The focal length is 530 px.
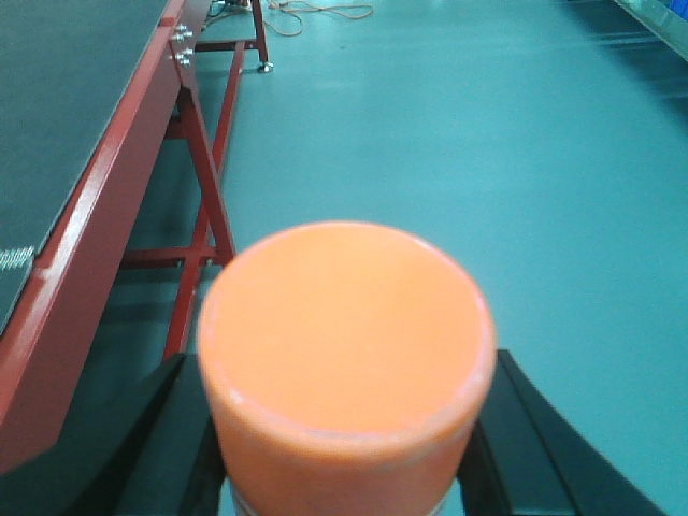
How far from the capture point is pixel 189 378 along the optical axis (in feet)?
0.367

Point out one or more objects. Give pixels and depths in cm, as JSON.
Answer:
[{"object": "fat orange cylinder", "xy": [345, 321], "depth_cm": 9.7}]

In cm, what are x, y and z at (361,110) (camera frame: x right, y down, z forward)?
(12.7, -50.4, 215.2)

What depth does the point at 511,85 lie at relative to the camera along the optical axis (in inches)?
88.01

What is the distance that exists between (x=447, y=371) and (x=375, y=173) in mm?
1794

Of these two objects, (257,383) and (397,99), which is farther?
(397,99)

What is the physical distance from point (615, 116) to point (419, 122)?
0.738 meters

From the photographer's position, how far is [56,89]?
2.695ft

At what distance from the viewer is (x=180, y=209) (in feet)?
5.789

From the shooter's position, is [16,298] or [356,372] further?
[16,298]

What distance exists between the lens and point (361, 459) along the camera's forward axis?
0.078 metres

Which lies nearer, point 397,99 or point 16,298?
point 16,298

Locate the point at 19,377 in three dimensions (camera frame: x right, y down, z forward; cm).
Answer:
(-27.3, 12.6, 47.2)

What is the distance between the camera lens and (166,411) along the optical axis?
0.347 feet

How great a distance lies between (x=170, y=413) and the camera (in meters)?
0.105

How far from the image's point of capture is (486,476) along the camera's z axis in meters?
0.090

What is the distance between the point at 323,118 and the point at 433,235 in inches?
29.92

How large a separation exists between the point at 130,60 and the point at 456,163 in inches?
49.60
